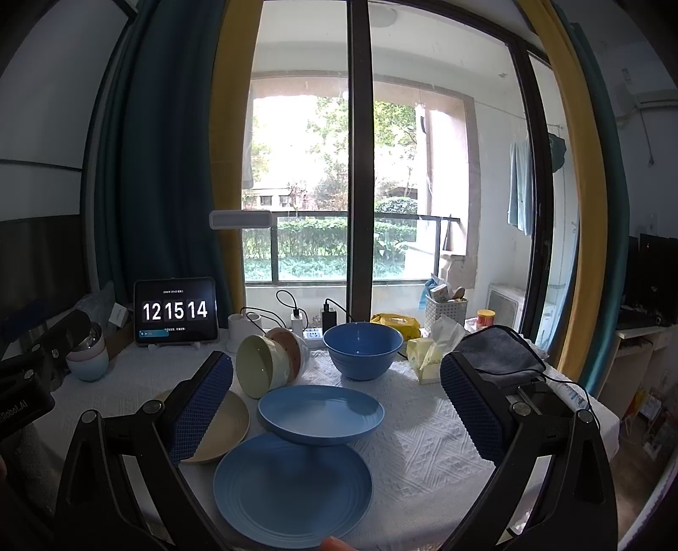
Given the spot at pixel (487, 270) and the spot at pixel (353, 127), the farther one from the lens is the spot at pixel (487, 270).
Looking through the camera, the spot at pixel (443, 260) is about 2.30 m away.
Comparing how far the spot at pixel (385, 366) and the spot at pixel (443, 136) are from the camera, the farther is the spot at pixel (443, 136).
The spot at pixel (270, 118) sits 1.41 m from the camera.
The 3D distance between the spot at pixel (443, 136) and the spot at pixel (353, 127) comes to 1.73 m.
Measured in 3D, the distance from the spot at pixel (385, 366) to the spot at pixel (487, 270) is 2.19 m.
